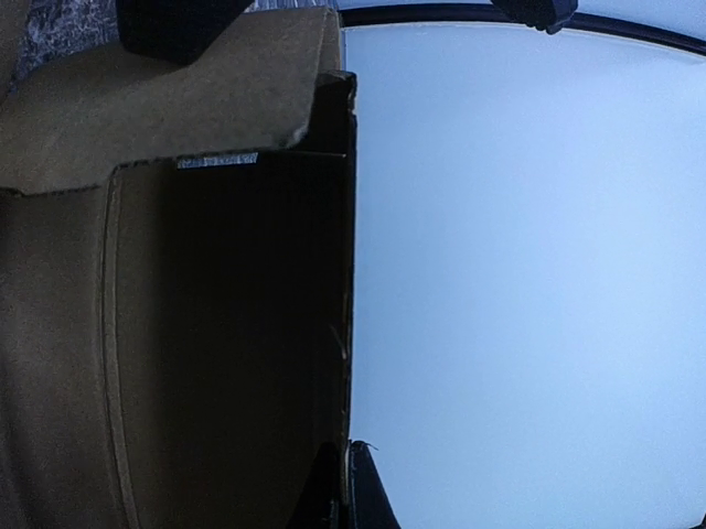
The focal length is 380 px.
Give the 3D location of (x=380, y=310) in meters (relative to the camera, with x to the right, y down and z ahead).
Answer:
(0.066, 0.079, 0.665)

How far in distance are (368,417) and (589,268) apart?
1.633 feet

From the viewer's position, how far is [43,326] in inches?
3.64

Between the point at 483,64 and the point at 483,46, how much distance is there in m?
0.044

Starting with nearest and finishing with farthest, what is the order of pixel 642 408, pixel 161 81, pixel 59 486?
pixel 161 81 < pixel 59 486 < pixel 642 408

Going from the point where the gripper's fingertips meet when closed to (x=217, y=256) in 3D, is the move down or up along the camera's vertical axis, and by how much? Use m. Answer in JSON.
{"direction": "up", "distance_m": 0.055}

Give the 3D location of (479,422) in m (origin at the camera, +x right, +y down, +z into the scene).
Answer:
(0.254, 0.292, 0.631)

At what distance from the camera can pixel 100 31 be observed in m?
0.105

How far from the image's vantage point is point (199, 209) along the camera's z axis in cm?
12.9

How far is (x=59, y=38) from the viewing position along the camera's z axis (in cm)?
8.7

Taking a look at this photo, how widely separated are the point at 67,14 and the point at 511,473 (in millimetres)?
842

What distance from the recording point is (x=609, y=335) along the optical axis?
587 mm

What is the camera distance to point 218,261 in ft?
0.421

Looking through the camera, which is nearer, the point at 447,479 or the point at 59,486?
the point at 59,486

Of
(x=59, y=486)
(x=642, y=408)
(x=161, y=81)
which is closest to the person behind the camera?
(x=161, y=81)

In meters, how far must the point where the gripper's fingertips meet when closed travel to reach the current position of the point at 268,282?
0.060

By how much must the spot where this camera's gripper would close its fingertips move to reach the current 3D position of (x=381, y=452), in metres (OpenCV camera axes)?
(0.073, 0.305, 0.567)

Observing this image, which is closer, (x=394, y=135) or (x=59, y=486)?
(x=59, y=486)

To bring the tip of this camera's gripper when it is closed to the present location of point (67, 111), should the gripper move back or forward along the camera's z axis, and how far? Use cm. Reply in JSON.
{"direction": "back", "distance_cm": 3.1}

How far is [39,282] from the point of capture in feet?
0.302

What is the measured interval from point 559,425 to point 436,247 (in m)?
0.429

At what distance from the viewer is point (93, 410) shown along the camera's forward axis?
11.0 cm

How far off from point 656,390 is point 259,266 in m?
0.843

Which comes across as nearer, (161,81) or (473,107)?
(161,81)

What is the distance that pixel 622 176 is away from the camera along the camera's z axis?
58.2cm

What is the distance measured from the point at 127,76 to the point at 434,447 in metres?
0.729

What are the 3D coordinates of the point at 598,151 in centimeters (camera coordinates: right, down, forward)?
(49.4, -22.1, 59.2)
